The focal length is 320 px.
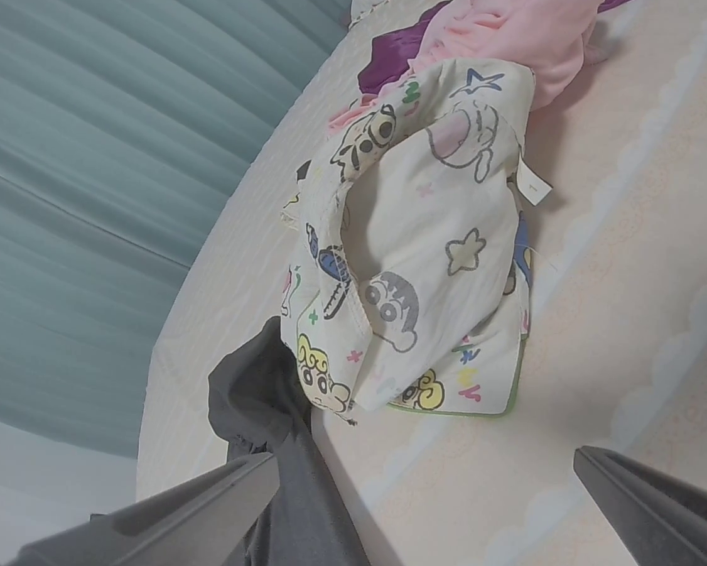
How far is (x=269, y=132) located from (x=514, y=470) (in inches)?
62.01

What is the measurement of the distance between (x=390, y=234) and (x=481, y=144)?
59 millimetres

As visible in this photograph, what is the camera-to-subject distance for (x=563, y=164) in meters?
0.171

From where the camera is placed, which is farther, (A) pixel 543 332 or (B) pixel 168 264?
(B) pixel 168 264

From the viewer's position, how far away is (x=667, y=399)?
8.8 centimetres

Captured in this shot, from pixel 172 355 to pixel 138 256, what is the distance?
865mm

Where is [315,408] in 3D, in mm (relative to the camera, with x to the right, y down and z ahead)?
(-34, 106, 268)

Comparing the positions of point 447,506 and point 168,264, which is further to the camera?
point 168,264

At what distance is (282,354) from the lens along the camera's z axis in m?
0.285

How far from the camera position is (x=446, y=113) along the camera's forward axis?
137 millimetres

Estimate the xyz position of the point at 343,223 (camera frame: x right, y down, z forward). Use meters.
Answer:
(-0.005, -0.027, 0.150)

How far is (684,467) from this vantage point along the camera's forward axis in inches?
2.83

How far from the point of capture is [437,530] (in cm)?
14.4

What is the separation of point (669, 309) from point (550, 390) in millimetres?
67

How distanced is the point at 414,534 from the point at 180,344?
0.859m

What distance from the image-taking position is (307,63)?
1.324 metres

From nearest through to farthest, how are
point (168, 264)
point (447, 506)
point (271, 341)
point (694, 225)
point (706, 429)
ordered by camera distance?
point (706, 429), point (694, 225), point (447, 506), point (271, 341), point (168, 264)

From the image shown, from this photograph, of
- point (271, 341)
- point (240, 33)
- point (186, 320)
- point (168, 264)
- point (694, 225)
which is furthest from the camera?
point (168, 264)

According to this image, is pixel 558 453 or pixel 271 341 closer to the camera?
pixel 558 453

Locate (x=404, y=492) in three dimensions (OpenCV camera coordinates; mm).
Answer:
(26, 124, 170)

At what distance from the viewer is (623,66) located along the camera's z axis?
0.155 meters

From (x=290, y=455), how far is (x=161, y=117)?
151.5cm

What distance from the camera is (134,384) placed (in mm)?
1822
